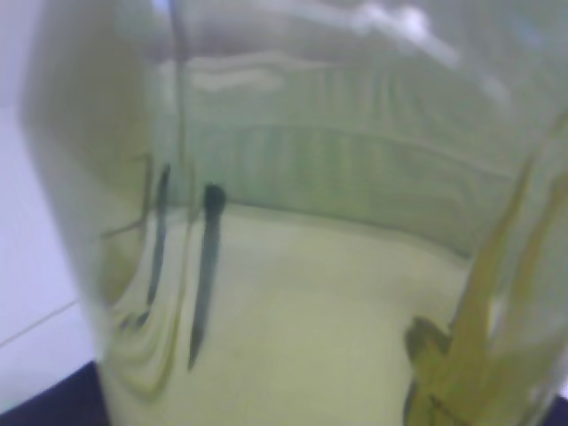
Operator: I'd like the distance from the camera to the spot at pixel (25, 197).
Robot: 0.51m
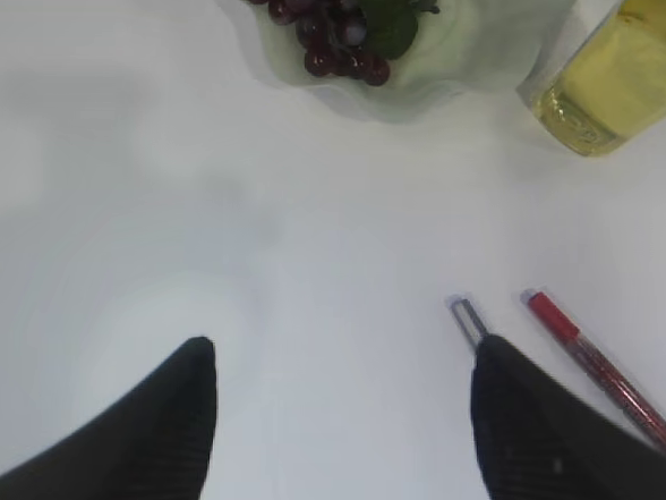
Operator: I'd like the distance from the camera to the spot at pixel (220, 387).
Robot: 0.36m
